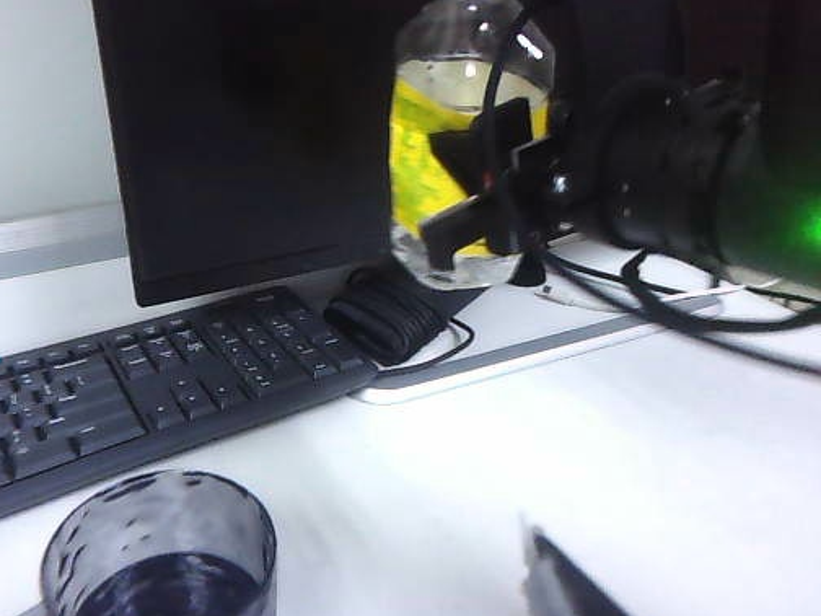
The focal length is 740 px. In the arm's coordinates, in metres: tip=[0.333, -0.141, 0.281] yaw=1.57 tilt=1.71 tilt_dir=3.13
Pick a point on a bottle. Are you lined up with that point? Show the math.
Bottle: pixel (450, 43)
Going straight down, the gripper lands: below the picture
Error right in the picture ≈ 0.067 m
Error up in the picture ≈ 0.252 m
Picture right, in the arm's axes = (cos(yaw), sin(yaw)) = (cos(1.57), sin(1.57)) = (0.001, 1.000)
Picture up, in the arm's axes = (-sin(yaw), cos(yaw)) = (-1.000, 0.001)
Move = error right × picture right + error up × picture up = 0.067 × (0.001, 1.000) + 0.252 × (-1.000, 0.001) = (-0.252, 0.067) m
Target = tip + move = (0.333, -0.141) + (-0.252, 0.067) = (0.081, -0.074) m
Distance to move = √((-0.252)² + 0.067²) = 0.261 m
Lined up (within 0.02 m)? 0.261 ≥ 0.02, so no
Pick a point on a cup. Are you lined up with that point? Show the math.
Cup: pixel (157, 572)
Going straight down, the gripper lands: below the picture
Error right in the picture ≈ -0.054 m
Error up in the picture ≈ 0.152 m
Picture right, in the arm's axes = (cos(yaw), sin(yaw)) = (cos(1.57), sin(1.57)) = (0.001, 1.000)
Picture up, in the arm's axes = (-sin(yaw), cos(yaw)) = (-1.000, 0.001)
Move = error right × picture right + error up × picture up = -0.054 × (0.001, 1.000) + 0.152 × (-1.000, 0.001) = (-0.152, -0.054) m
Target = tip + move = (0.333, -0.141) + (-0.152, -0.054) = (0.181, -0.195) m
Distance to move = √((-0.152)² + (-0.054)²) = 0.161 m
Lined up (within 0.02 m)? 0.161 ≥ 0.02, so no
